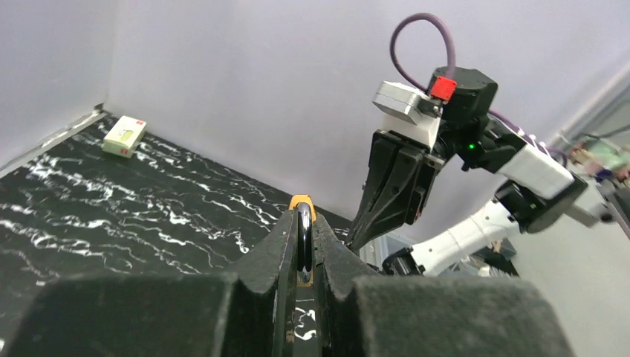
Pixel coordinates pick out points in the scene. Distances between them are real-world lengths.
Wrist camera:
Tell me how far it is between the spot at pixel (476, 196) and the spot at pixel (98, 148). Roughly 37.0 inches.
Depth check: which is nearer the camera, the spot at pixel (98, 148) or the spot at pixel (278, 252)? The spot at pixel (278, 252).
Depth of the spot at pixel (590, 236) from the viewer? Roughly 86.9 inches.
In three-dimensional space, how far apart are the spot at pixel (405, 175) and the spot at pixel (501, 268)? Roughly 106.5 inches.
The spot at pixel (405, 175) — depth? Roughly 12.8 inches.
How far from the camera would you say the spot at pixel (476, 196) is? Roughly 34.2 inches.
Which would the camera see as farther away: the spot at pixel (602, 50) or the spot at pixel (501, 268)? The spot at pixel (501, 268).
